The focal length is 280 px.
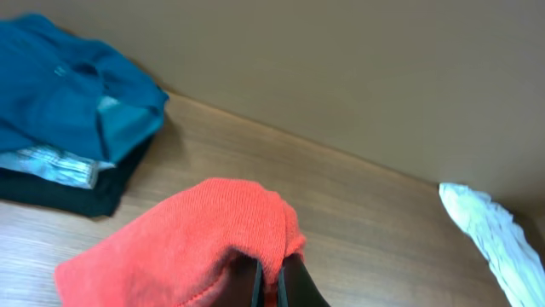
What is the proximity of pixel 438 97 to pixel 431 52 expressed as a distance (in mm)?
113

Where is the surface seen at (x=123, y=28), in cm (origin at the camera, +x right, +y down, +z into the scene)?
(-26.2, -22.1, 48.1)

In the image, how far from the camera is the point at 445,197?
29.83 inches

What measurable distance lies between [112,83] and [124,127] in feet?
0.280

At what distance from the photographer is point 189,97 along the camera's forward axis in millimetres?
602

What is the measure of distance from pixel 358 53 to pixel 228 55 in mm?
231

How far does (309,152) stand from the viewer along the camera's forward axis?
65.8 cm

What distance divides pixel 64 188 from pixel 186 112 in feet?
0.856

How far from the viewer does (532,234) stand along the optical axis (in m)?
0.831

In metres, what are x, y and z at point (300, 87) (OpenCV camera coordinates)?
(0.054, -0.133, 0.551)

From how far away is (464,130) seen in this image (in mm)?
605

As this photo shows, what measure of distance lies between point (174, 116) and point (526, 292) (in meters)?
0.928

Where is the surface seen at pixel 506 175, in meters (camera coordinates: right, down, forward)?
(0.615, 0.055, 0.720)

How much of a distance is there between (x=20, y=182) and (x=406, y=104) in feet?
2.170

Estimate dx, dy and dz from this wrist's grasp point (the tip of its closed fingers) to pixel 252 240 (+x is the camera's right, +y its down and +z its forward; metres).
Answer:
(-0.005, -0.007, -0.011)

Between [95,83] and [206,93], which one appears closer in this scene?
[95,83]

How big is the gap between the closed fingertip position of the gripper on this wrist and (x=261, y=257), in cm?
1.9

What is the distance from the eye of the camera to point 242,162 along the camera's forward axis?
0.568 m

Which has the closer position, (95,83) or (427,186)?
(95,83)

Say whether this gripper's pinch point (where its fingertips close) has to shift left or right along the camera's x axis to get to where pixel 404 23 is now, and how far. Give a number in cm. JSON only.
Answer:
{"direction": "right", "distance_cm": 20.7}

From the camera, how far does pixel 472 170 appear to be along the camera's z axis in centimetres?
71.7

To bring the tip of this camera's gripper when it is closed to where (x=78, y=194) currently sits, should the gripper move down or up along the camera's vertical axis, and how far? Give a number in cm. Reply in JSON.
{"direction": "down", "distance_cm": 2.5}

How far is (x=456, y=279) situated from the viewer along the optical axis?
62.3 cm

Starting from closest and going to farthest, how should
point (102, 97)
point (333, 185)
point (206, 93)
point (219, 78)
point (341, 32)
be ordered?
point (102, 97)
point (341, 32)
point (219, 78)
point (206, 93)
point (333, 185)

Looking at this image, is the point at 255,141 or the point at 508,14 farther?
the point at 255,141

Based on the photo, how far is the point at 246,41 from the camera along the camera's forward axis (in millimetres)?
479

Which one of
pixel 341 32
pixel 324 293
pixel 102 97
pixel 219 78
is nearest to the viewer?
pixel 102 97
